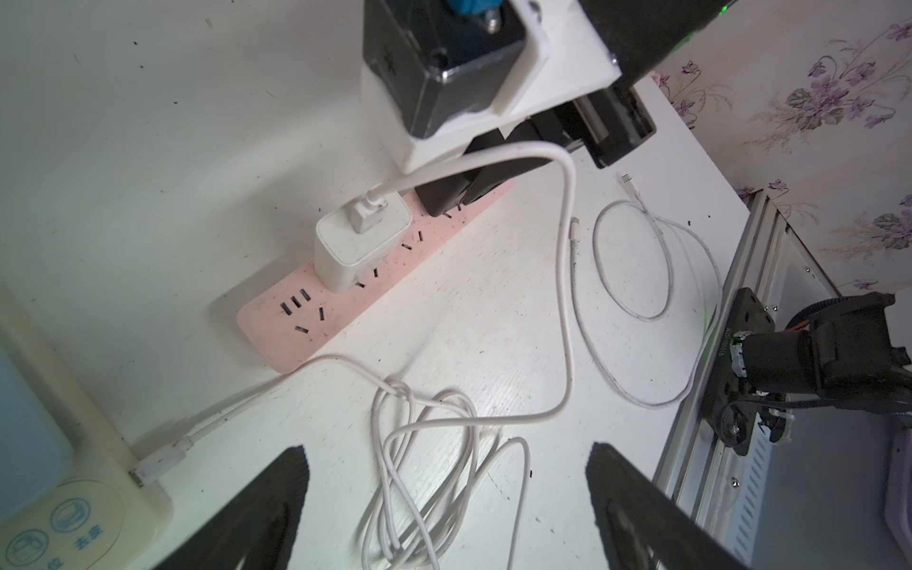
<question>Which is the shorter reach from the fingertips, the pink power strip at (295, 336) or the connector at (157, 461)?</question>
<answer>The pink power strip.</answer>
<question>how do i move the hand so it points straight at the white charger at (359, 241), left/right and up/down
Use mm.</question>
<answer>Left by 43 mm / up by 35 mm.</answer>
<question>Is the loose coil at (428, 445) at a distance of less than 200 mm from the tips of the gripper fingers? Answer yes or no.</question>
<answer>Yes.</answer>
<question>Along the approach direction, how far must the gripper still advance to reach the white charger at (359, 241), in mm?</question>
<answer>Around 82 mm.</answer>
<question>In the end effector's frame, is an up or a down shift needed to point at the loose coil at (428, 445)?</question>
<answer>Down.</answer>
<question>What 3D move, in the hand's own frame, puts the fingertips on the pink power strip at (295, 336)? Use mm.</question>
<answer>Left by 90 mm / down by 22 mm / forward by 90 mm.</answer>
